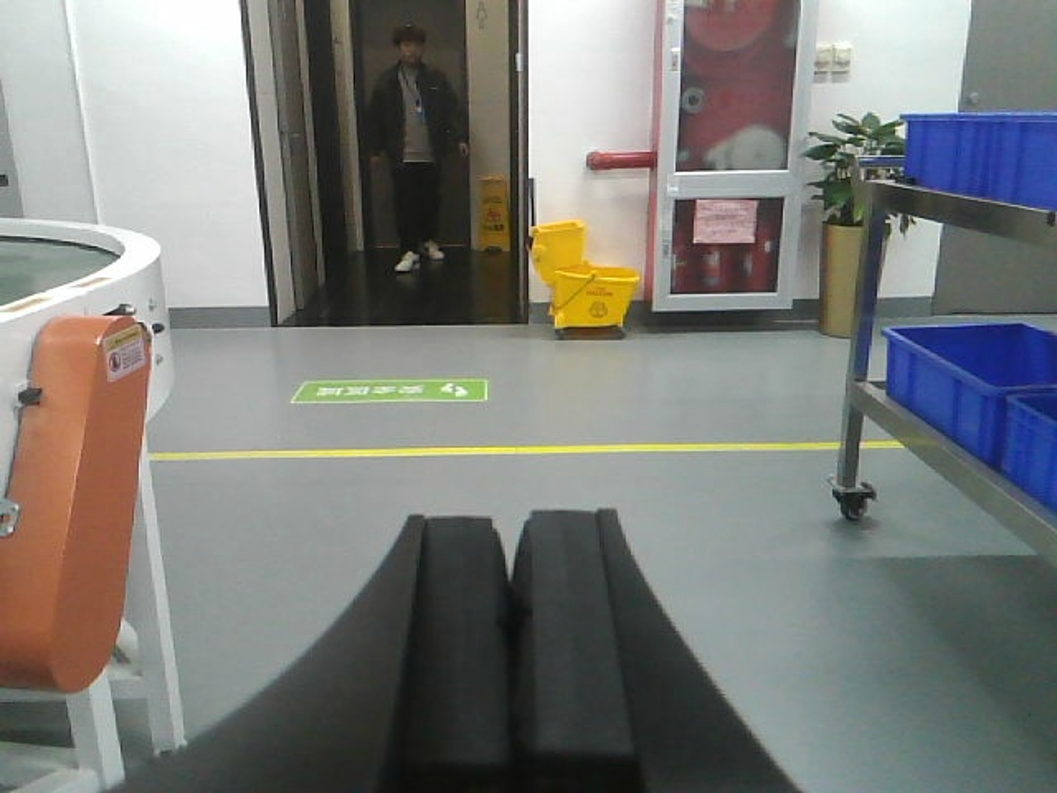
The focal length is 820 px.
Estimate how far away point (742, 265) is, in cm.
401.5
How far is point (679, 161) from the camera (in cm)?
385.9
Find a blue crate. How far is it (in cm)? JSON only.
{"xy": [952, 372], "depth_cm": 167.9}
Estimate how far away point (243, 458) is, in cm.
262.4
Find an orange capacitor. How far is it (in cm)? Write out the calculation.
Location: (75, 471)
Opposite edges: (48, 688), (92, 317)
Size in the image = √((92 − 48)² + (688 − 317)²) = 374 px
Physical size ≈ 42.8 cm
Depth = focal length × physical size ÷ size in the image = 820 × 42.8 ÷ 374 = 93.8 cm
